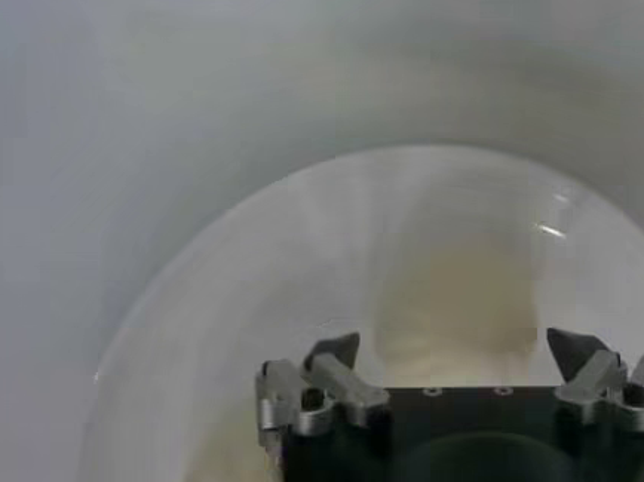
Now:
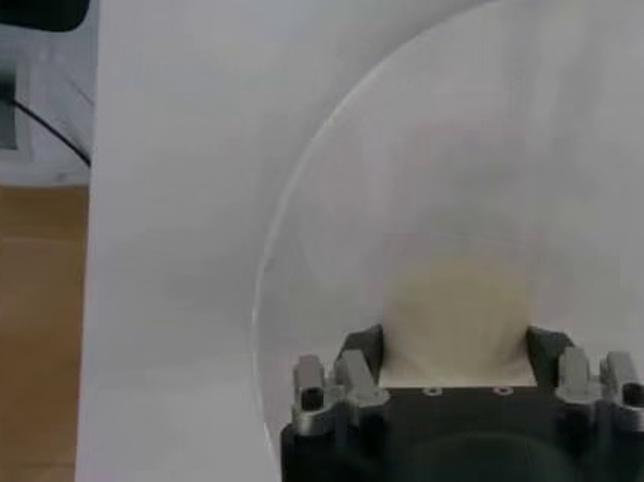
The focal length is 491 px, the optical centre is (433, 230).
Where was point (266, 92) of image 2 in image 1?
[109, 235]
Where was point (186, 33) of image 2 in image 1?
[23, 176]
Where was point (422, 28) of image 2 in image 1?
[273, 169]
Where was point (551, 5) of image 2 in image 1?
[390, 161]
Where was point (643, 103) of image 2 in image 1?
[495, 245]
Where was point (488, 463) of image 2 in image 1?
on the gripper
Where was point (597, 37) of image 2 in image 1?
[443, 188]
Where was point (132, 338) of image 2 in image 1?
out of view
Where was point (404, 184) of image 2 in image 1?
[245, 332]
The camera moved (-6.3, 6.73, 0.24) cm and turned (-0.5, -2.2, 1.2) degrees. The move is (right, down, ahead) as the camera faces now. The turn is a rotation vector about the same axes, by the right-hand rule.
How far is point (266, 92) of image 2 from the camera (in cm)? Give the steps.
In image 1: (109, 235)
Lens distortion: small
Without the rotation = (109, 235) rotated by (0.5, 2.2, -1.2) degrees = (136, 237)
Disparity in y = 237 - 92 = 145 px
Pixels from centre = 237 - 230 = 7 px
Depth = (focal length · move down - pixels from centre · move ahead) / disparity = (491 · 6.73 - 7 · 0.24) / 145 = (3304.43 - 1.68) / 145 = 3302.75 / 145 = 22.8 cm
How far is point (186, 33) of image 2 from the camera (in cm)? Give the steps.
In image 1: (23, 176)
Lens distortion: too large to triangulate
Depth ≈ 22.0 cm
